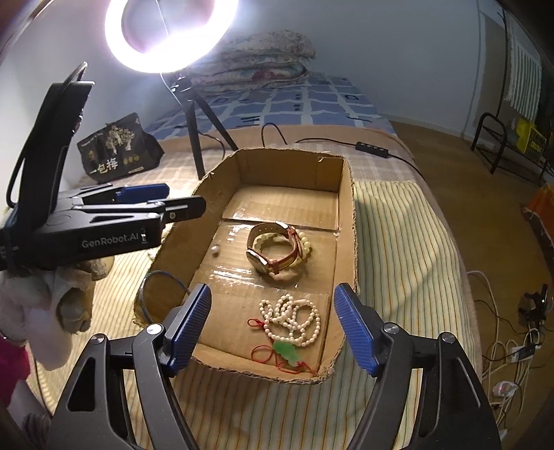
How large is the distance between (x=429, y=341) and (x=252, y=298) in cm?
17.2

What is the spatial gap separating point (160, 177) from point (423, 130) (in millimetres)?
1744

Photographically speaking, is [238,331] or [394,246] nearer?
[238,331]

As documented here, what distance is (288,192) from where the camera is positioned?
12.06 inches

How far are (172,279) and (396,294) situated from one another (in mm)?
237

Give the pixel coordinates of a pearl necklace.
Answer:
(294, 320)

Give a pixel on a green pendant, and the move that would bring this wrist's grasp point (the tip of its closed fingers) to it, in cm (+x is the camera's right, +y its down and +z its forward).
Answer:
(286, 352), offset (1.1, 6.9, 3.4)

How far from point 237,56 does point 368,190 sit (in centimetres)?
97.5

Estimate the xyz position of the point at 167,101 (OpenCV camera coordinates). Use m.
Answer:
(-0.577, -0.712, 0.916)

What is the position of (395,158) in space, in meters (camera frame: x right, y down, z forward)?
(0.247, -0.143, 0.359)

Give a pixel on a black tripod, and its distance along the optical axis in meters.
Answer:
[193, 127], 0.342 meters

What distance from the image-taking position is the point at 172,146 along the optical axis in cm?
50.3

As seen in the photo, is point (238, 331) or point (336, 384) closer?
point (336, 384)

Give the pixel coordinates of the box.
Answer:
[348, 222]

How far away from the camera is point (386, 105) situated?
123.0 cm

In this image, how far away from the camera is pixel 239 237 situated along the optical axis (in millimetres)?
263

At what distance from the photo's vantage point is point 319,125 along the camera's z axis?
0.481 metres

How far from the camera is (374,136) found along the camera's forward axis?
435mm

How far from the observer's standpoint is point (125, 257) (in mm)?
269

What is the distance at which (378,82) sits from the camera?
110.8cm

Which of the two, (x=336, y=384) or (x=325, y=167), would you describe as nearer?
(x=336, y=384)

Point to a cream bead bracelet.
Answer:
(305, 248)
